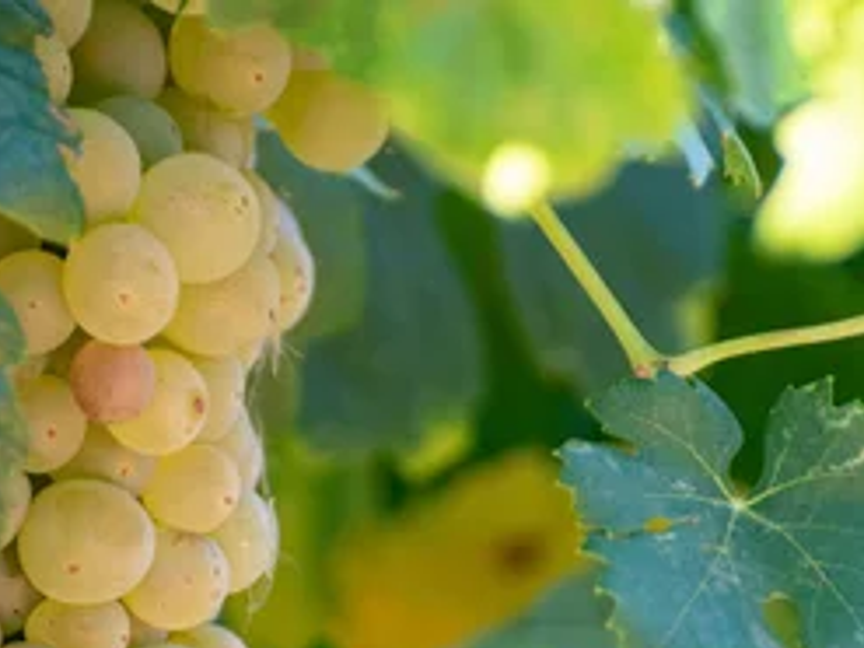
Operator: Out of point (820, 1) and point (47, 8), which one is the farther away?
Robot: point (47, 8)
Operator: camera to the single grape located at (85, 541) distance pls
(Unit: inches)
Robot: 15.5 in
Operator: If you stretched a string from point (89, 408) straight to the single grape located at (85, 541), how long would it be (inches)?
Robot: 0.5 in
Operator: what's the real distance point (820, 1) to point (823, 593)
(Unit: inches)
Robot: 3.2 in
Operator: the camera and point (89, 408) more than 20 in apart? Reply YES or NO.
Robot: NO
